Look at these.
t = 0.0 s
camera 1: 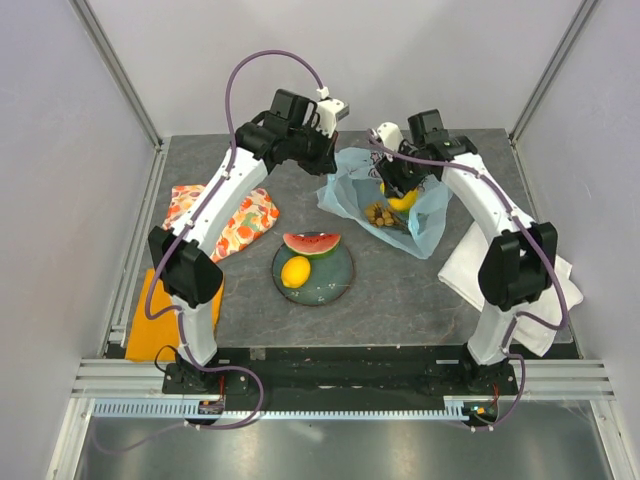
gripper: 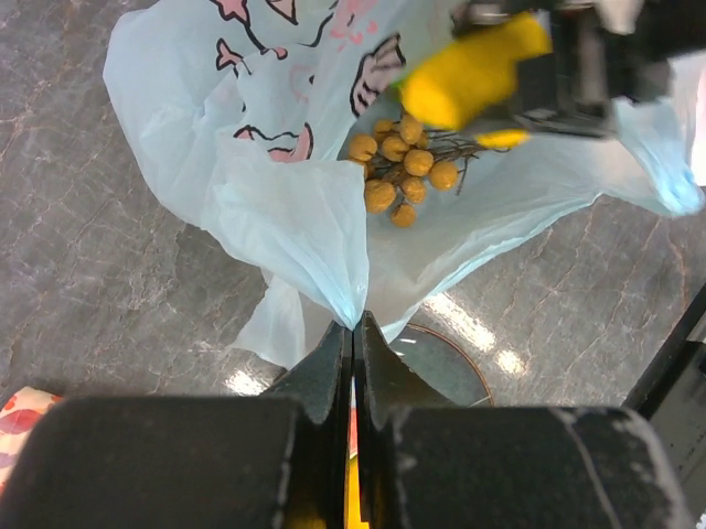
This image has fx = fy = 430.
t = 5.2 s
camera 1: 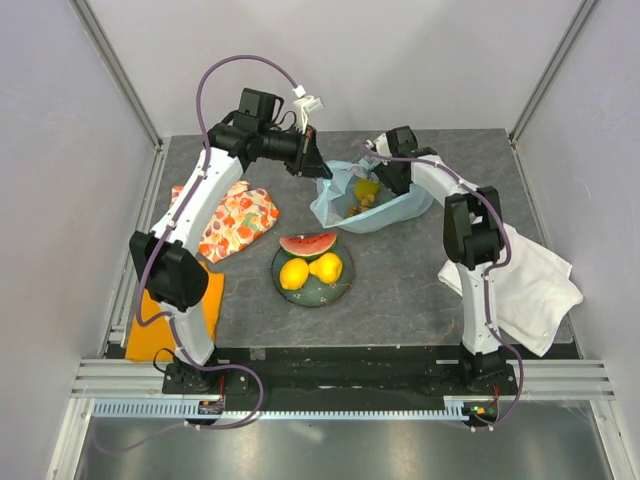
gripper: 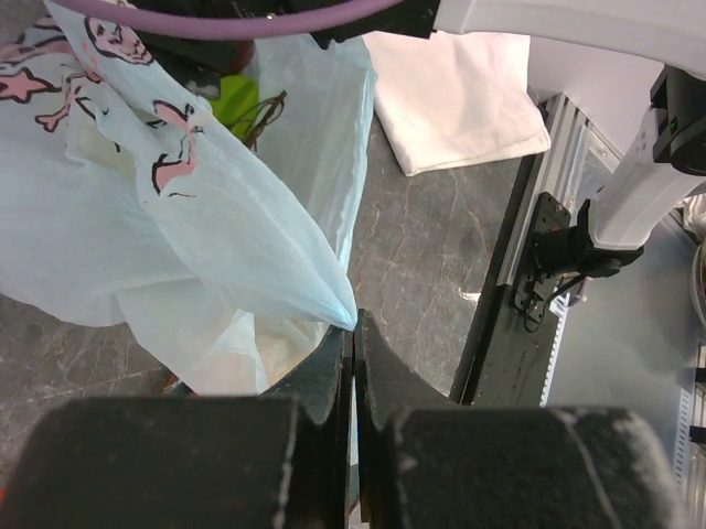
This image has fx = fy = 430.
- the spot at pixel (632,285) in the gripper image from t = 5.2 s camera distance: 75 centimeters
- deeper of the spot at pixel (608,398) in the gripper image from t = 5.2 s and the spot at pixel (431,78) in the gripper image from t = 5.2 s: the spot at pixel (608,398) in the gripper image from t = 5.2 s
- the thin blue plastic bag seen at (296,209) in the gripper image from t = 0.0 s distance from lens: 15 centimeters
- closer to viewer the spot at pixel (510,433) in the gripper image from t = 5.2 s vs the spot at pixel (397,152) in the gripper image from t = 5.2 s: the spot at pixel (510,433) in the gripper image from t = 5.2 s
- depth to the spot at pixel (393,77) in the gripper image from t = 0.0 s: 24 centimeters
